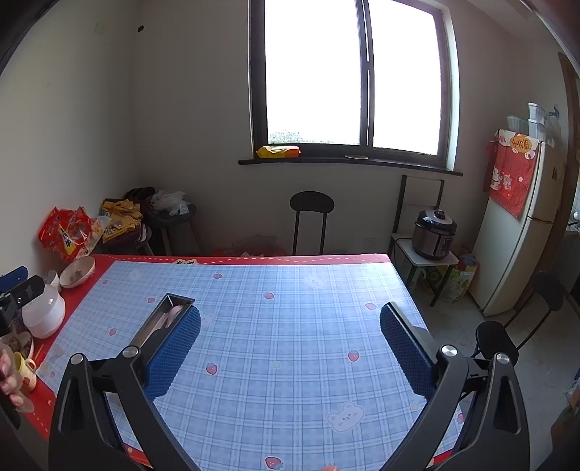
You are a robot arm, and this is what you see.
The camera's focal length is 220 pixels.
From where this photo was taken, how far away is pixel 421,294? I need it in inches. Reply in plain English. Seen from the camera, pixel 421,294 lies at a depth of 58.7 in.
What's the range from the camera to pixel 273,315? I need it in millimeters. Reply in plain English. The depth of pixel 273,315 is 524 mm.
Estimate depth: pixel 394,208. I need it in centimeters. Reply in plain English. Along the camera's viewing axis, pixel 394,208 is 140.3 cm out.
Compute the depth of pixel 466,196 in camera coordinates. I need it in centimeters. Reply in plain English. Relative to the camera, pixel 466,196 sits at a depth of 131.4 cm.
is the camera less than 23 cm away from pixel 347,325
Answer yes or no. No
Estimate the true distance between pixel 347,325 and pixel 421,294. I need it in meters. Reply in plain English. The direct distance between pixel 347,325 and pixel 421,294 works out to 1.362 m.
